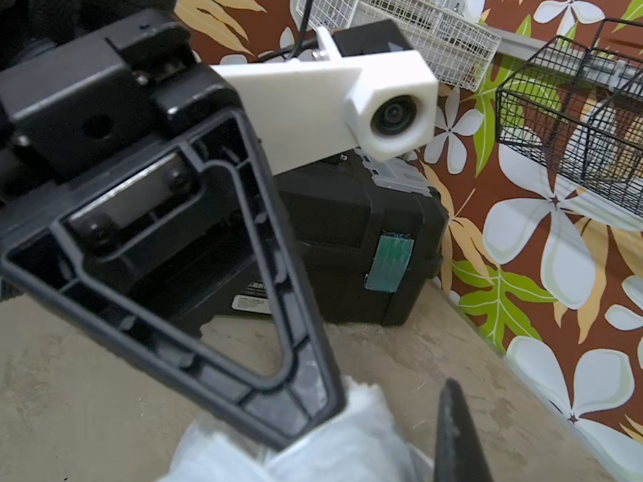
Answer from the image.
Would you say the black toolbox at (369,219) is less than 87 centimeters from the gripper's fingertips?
yes
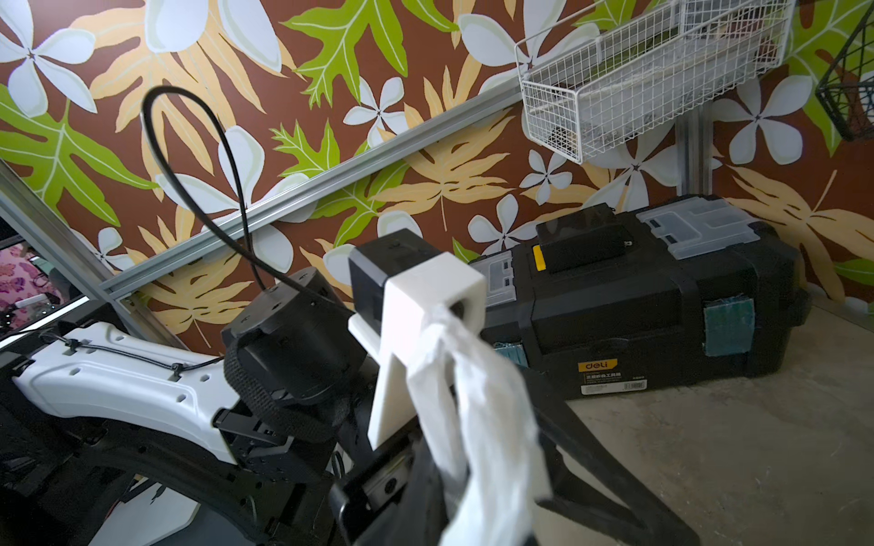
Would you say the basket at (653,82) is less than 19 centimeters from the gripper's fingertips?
no
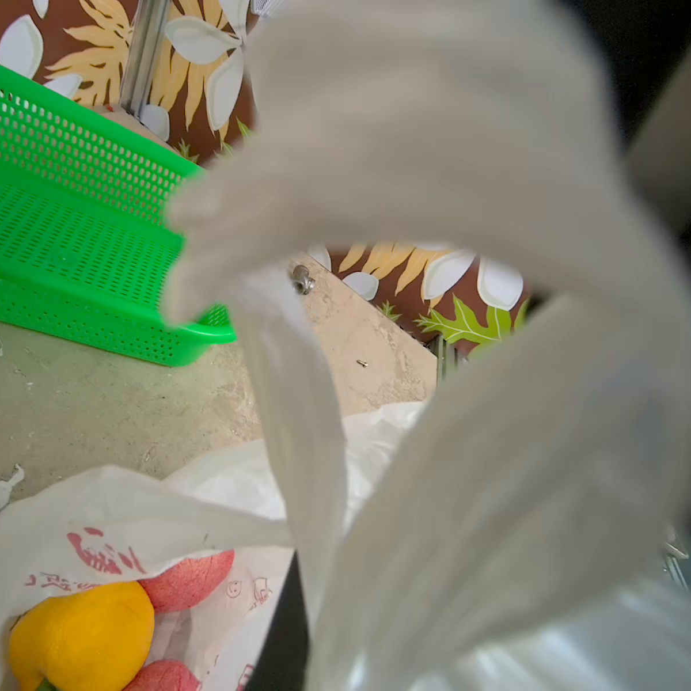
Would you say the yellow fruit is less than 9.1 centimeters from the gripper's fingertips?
no
